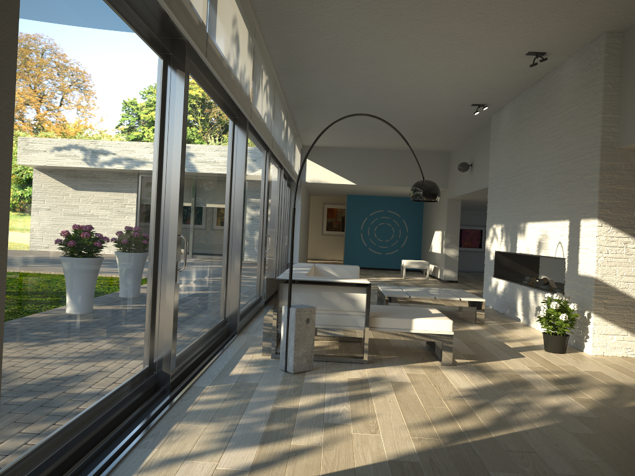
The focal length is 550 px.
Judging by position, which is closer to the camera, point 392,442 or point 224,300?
point 392,442

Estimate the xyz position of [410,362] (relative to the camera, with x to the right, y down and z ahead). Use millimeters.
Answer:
(759, 1081, 4501)

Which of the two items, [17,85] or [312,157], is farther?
[312,157]

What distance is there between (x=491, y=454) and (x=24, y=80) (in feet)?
8.42

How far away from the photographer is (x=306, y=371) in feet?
13.3

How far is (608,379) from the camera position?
4275 mm

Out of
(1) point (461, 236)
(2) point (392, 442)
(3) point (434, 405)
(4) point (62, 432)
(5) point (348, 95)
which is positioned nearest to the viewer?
(4) point (62, 432)

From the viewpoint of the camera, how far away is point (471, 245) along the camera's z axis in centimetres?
1734

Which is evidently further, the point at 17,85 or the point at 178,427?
the point at 178,427

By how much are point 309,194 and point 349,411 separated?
45.0 ft

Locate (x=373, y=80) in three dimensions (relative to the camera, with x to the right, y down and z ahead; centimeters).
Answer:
(74, -197, 720)

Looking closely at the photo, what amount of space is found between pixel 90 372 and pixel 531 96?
6.40m

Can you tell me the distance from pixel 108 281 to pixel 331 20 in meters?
3.55

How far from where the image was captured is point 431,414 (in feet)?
10.5

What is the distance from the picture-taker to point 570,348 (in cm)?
548

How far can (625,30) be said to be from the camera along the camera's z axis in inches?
202

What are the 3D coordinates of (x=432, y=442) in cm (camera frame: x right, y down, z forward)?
(58, 107, 278)

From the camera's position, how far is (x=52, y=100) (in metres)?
2.12

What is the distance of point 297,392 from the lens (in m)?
3.54

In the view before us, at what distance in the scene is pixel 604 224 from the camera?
17.0 ft

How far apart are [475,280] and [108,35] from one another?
12.6 metres

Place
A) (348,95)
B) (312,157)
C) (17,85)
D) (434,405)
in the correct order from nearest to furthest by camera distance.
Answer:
(17,85), (434,405), (348,95), (312,157)

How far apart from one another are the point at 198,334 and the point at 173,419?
1.40 meters
